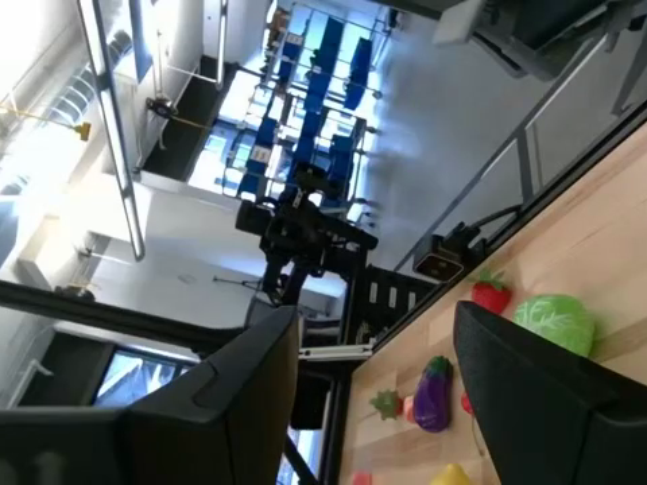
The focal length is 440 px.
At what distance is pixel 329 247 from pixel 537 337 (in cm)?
87.7

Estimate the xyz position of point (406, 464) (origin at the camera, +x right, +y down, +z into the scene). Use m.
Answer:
(0.095, 0.255, 0.495)

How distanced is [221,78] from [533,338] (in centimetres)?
509.9

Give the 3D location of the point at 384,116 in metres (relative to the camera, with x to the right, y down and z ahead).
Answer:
(0.642, -1.314, 4.556)

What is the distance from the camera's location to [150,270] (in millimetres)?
4178

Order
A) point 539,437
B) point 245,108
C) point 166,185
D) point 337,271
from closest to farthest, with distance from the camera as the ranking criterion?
point 539,437 < point 337,271 < point 166,185 < point 245,108

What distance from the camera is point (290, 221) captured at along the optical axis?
0.86 metres

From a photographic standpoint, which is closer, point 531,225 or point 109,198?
point 531,225

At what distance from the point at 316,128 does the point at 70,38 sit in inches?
92.18

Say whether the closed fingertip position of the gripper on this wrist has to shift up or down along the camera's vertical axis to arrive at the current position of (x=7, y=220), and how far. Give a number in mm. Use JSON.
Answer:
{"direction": "up", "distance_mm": 155}

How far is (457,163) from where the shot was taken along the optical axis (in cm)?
264.6

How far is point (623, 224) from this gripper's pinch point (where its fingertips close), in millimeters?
257

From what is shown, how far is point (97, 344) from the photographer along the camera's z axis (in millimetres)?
3944

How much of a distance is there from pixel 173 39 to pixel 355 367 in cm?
428.2

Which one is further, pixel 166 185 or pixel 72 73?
pixel 166 185

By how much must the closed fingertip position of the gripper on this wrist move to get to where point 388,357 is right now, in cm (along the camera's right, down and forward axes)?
(8.6, 15.3, 54.5)

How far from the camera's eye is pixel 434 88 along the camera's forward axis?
11.598 ft

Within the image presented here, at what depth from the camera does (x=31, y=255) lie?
324.2 centimetres

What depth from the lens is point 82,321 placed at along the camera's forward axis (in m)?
0.76

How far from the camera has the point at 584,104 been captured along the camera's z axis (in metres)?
1.57

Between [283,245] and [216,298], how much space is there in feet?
11.39

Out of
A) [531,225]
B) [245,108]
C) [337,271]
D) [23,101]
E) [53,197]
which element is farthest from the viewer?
[245,108]

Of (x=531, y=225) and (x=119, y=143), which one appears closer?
(x=531, y=225)

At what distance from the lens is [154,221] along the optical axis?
4.27 metres

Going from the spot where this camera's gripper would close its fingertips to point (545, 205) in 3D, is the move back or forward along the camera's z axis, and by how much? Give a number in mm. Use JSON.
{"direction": "forward", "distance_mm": 265}

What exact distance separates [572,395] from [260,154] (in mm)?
4645

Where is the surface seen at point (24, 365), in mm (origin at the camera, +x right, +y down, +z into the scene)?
(-2459, 1017, 3612)
